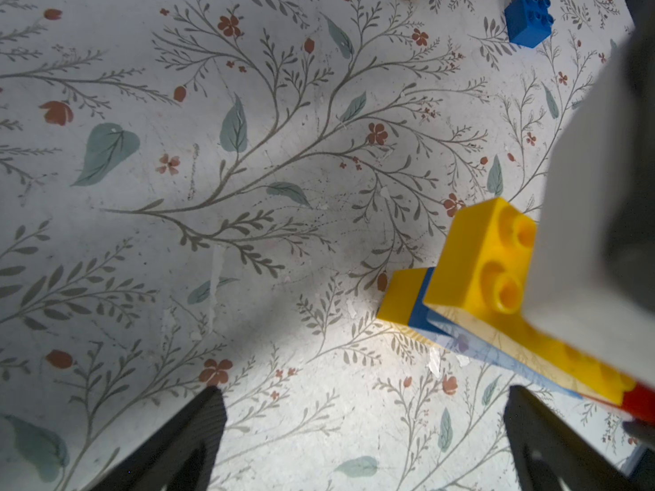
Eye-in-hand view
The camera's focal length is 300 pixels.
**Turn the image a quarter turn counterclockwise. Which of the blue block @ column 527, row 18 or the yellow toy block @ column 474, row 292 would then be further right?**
the yellow toy block

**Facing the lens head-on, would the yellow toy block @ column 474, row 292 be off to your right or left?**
left

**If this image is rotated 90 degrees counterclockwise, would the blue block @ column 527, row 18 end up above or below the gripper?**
above

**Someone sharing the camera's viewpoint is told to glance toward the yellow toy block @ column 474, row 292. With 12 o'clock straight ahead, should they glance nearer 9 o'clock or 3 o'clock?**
3 o'clock

